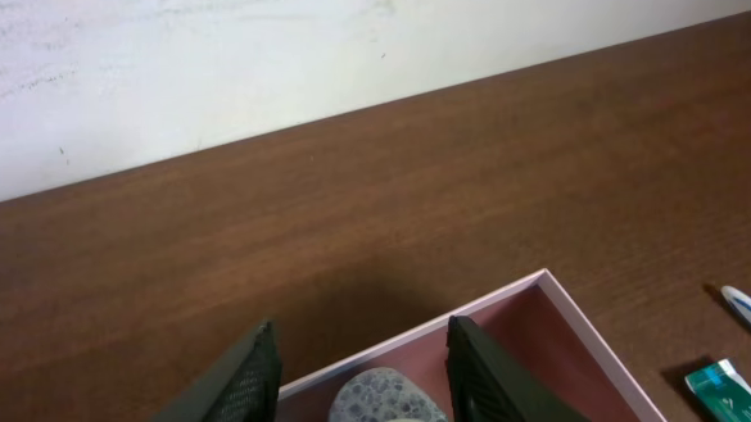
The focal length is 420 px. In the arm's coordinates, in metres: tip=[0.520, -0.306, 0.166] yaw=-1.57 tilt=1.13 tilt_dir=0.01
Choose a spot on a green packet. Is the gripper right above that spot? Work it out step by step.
Green packet: at (718, 385)
Going straight down, the gripper lands: below the picture
Error right in the picture: about 0.198 m
Error up in the picture: about 0.028 m
Picture right, in the arm's axes = (cos(yaw), sin(yaw)) = (cos(-1.57), sin(-1.57)) = (0.001, -1.000)
Picture up, in the arm's axes = (-sin(yaw), cos(yaw)) = (1.000, 0.001)
Move = error right * picture right + error up * picture up = 0.198 * (0.001, -1.000) + 0.028 * (1.000, 0.001) = (0.028, -0.198) m
Goal = tip + move = (0.520, -0.306) + (0.028, -0.198) = (0.548, -0.504) m
Length of the move = sqrt(0.028^2 + (-0.198)^2) = 0.200 m
Lined up (within 0.02 m)? 0.200 >= 0.02, so no
